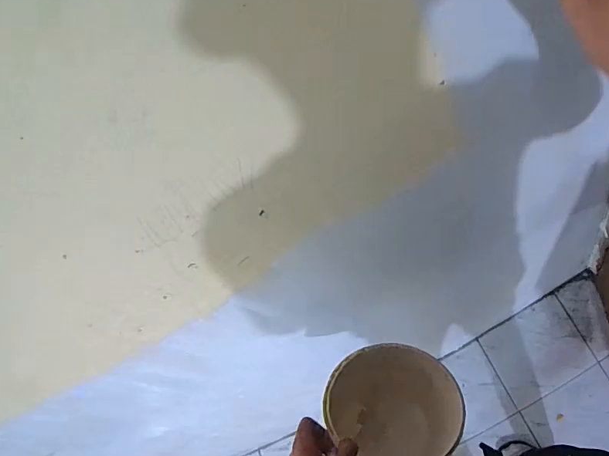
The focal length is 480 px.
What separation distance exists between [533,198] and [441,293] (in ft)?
1.062

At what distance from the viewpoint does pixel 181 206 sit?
50.8 cm

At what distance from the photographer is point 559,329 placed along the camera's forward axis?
4.427 feet

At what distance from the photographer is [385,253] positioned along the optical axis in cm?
75.4

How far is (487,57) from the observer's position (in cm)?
46.8

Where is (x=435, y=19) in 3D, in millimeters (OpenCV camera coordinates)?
(119, -202, 415)

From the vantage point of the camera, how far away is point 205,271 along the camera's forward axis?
0.623m

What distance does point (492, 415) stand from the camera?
53.18 inches

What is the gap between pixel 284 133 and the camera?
473 mm

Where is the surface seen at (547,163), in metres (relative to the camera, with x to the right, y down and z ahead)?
(0.391, -0.107, 0.696)

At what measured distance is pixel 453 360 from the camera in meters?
1.504

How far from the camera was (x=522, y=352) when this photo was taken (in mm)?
1384

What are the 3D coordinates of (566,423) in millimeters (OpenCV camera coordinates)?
(788, 632, 1234)
